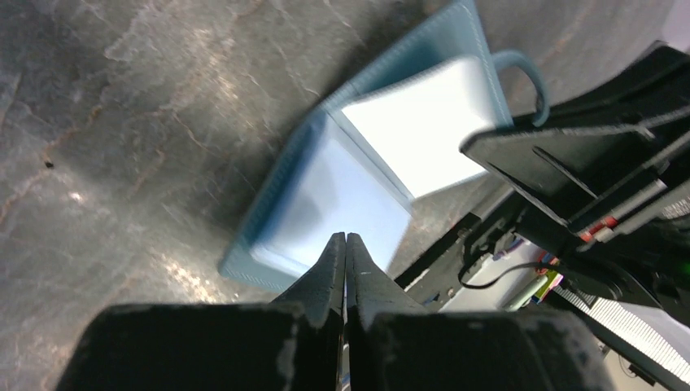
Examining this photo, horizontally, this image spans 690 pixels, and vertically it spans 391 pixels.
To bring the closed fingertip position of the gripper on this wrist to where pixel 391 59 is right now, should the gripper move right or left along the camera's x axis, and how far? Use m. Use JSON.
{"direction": "right", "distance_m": 0.020}

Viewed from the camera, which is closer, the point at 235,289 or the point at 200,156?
the point at 200,156

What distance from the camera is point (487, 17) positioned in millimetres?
199

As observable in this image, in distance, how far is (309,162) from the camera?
148 millimetres

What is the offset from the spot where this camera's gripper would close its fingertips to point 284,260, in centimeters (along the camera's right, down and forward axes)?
(-2.7, 0.9, 0.3)

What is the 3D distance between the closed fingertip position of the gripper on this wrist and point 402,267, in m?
0.166

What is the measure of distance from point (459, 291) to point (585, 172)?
274 mm

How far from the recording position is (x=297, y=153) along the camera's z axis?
15.3 centimetres

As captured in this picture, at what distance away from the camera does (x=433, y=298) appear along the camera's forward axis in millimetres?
385

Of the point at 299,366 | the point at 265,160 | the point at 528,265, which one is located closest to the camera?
the point at 299,366

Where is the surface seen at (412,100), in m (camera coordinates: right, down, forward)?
(0.028, -0.043, 0.158)

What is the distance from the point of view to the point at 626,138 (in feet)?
0.608

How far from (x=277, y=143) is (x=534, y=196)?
15.2cm

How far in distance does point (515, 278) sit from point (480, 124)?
0.524 metres

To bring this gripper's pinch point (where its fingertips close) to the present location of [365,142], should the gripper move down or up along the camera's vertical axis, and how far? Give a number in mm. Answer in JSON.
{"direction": "up", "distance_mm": 44}

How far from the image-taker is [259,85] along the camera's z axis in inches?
5.26

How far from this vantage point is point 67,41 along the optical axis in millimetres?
93

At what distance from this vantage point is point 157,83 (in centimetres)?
11.1

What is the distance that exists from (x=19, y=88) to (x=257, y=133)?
0.234 ft

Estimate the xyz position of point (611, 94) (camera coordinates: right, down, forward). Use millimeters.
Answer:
(143, -56, 191)

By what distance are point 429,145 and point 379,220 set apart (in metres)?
0.048

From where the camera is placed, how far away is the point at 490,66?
0.163 m

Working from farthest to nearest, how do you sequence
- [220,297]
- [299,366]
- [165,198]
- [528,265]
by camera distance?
[528,265] > [220,297] > [165,198] > [299,366]

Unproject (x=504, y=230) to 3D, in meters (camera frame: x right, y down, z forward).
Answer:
(0.172, 0.038, 0.396)

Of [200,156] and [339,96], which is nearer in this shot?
[200,156]

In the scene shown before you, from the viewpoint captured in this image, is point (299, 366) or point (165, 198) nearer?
point (299, 366)

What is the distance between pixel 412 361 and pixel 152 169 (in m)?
0.123
